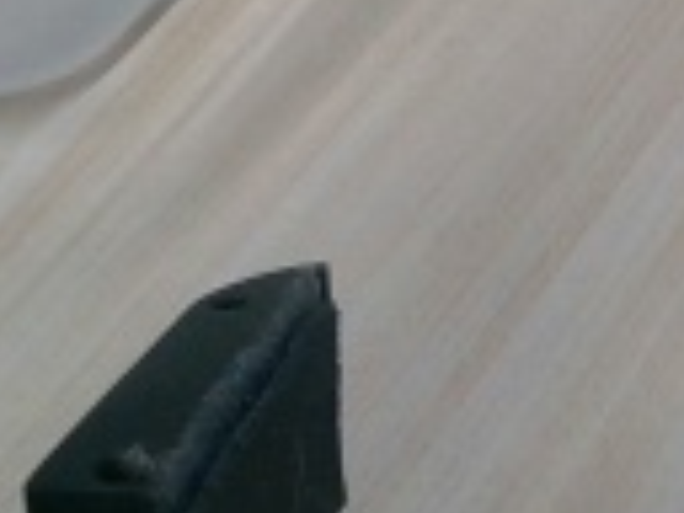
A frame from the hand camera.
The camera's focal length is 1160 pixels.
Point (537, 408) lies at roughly six inches from the camera.
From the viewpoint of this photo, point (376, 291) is six inches away.
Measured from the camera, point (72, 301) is seven inches away.
